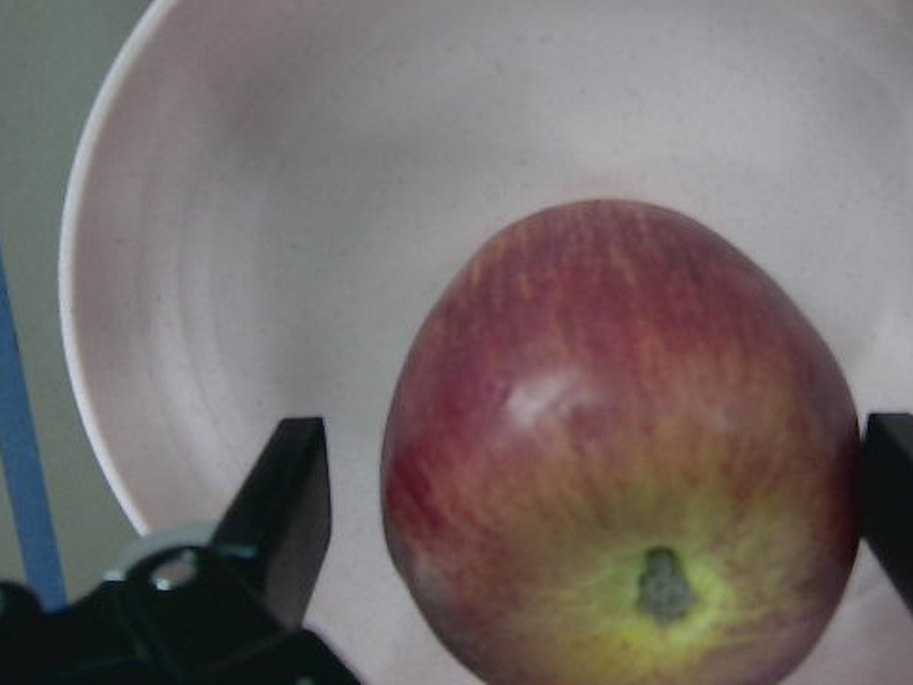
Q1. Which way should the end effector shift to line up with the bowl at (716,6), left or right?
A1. right

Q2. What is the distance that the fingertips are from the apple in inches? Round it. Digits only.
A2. 2

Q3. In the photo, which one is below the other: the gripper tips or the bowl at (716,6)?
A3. the gripper tips

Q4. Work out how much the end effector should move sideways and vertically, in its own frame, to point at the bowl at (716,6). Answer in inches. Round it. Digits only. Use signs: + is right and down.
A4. (1, -3)

